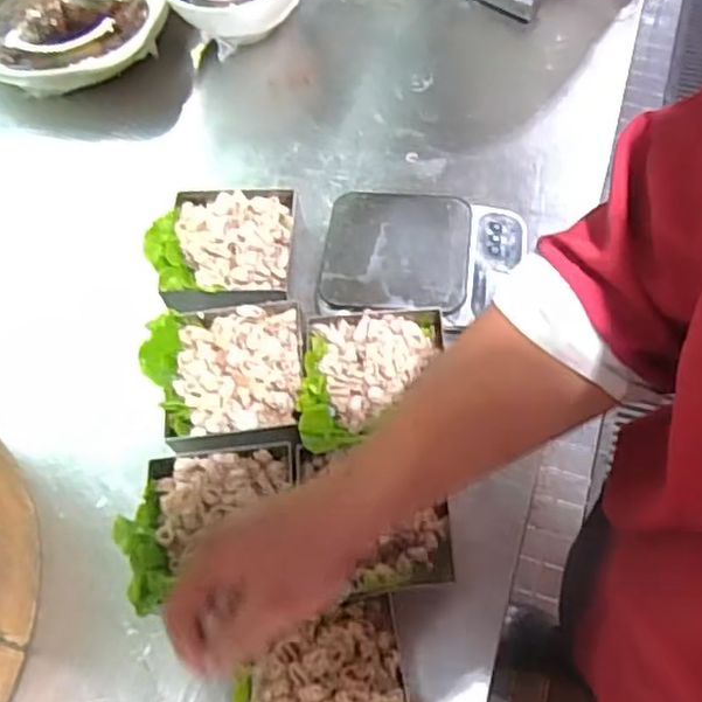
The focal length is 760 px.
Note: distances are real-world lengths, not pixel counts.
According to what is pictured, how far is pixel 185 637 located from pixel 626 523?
24.9cm

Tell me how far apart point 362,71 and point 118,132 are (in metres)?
0.309

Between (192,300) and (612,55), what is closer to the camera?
(192,300)

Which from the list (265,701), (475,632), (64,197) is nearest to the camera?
(265,701)

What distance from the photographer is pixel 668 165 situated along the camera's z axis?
0.364 metres

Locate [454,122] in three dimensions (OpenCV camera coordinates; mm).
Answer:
(121, -264, 865)

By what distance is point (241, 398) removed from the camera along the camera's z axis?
65.9cm

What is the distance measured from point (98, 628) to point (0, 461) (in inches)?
6.46

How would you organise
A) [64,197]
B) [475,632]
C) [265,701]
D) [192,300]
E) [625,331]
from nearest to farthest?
[625,331] → [265,701] → [475,632] → [192,300] → [64,197]

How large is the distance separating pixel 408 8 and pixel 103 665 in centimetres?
81.3

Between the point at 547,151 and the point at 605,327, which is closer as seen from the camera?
the point at 605,327

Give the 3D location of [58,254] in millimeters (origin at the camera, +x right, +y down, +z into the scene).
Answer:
(-341, -114, 918)

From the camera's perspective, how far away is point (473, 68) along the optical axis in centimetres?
90.7

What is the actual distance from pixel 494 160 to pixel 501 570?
1.463 feet

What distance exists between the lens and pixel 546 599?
1.315m

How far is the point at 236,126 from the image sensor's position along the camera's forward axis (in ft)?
2.991

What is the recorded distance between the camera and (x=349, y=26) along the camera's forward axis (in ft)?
3.181

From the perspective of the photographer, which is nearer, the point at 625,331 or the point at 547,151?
the point at 625,331

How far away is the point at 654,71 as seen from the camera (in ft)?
6.554

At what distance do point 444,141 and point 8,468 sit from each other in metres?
0.554

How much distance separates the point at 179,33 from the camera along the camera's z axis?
0.951 meters

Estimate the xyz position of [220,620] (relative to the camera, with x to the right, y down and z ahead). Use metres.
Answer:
(-0.070, 0.146, 0.414)

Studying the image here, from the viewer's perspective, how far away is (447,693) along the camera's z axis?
583mm
